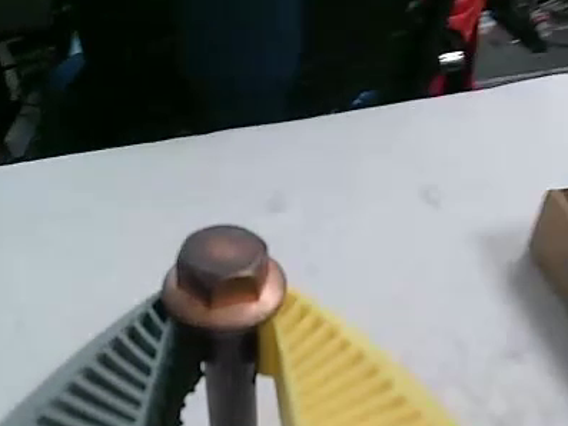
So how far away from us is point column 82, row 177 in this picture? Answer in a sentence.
Point column 82, row 177 sits 51.0 centimetres from the camera.
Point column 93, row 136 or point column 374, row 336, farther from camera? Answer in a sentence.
Ranking point column 93, row 136 and point column 374, row 336 by depth, the farther comes out as point column 93, row 136.
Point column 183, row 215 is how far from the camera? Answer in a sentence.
Point column 183, row 215 appears at a camera distance of 47.2 centimetres.
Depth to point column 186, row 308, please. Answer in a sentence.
Along the camera's viewing axis, point column 186, row 308 is 11.3 centimetres out.
